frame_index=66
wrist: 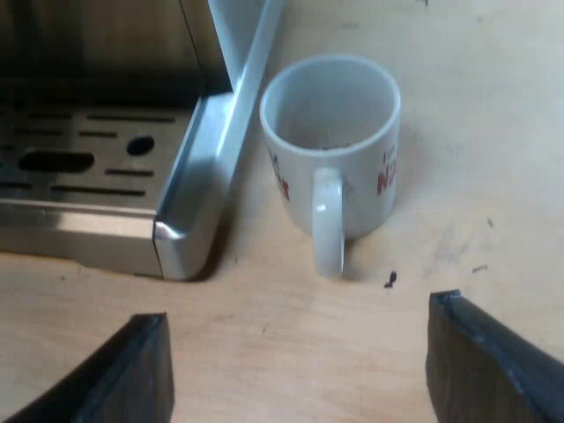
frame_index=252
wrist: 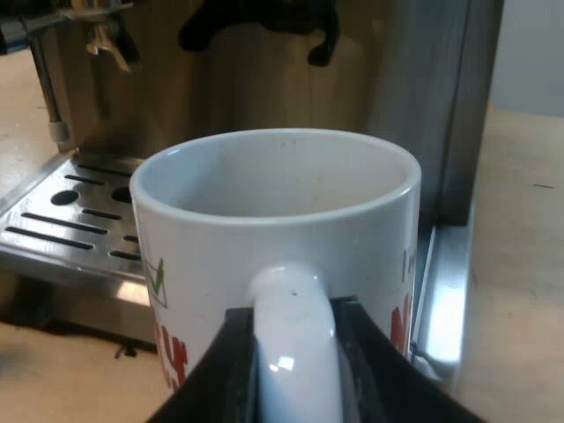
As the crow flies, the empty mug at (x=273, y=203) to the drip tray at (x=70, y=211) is 24.2 cm.
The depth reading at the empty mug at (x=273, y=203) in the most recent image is 19.0 cm.
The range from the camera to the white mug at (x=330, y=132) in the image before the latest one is 37.5 cm.
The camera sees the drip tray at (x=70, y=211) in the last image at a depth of 38.1 cm.
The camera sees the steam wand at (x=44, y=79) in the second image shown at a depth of 37.4 cm.
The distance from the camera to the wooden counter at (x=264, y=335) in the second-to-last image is 34.1 cm.
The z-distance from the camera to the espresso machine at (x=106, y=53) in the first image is 37.9 cm.
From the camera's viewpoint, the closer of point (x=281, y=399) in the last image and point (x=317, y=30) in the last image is point (x=281, y=399) in the last image.
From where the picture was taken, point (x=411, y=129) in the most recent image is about 33.1 cm away.
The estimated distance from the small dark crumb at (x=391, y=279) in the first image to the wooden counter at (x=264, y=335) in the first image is 9.0 cm.
